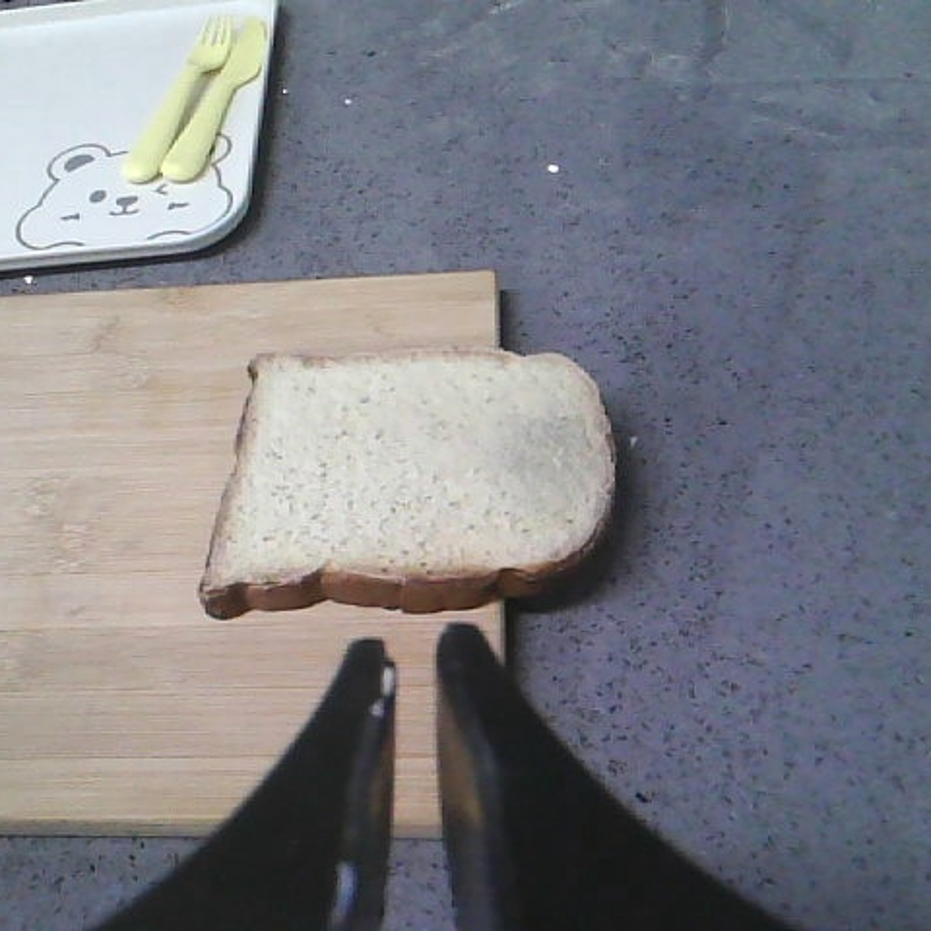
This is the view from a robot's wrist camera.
Input: How far is the fingertip position from the bread near column 417, row 480?
1) 22 centimeters 2) 10 centimeters
Output: 1
